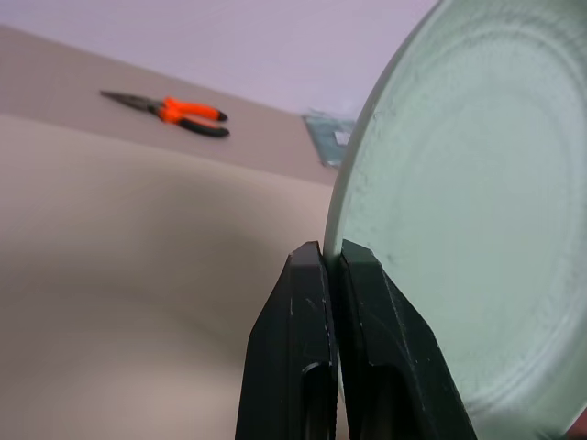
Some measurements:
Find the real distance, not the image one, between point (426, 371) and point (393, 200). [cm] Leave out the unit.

6.9

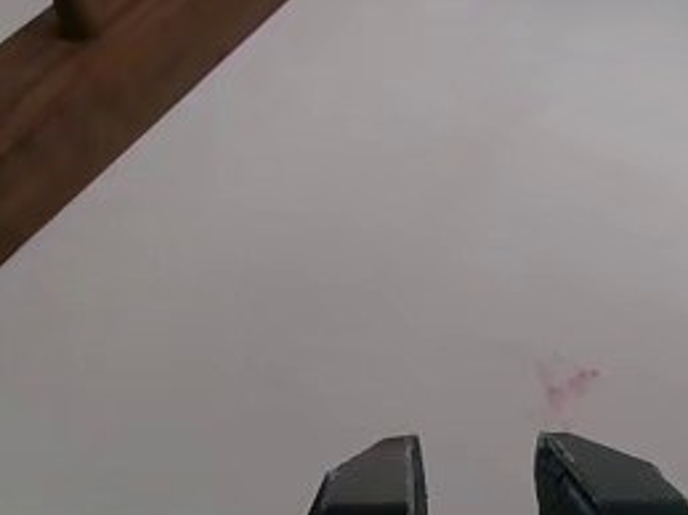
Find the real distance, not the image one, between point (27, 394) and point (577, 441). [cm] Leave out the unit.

10.5

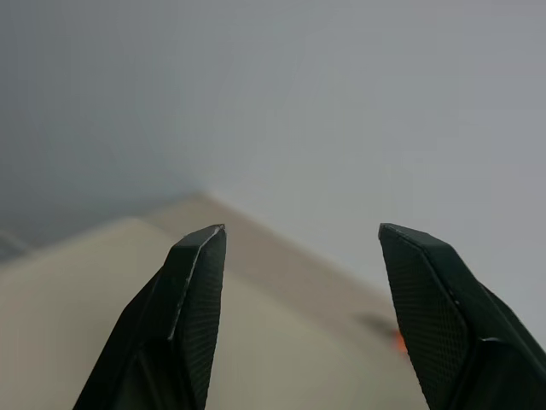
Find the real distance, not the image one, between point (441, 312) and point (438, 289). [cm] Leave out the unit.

0.4

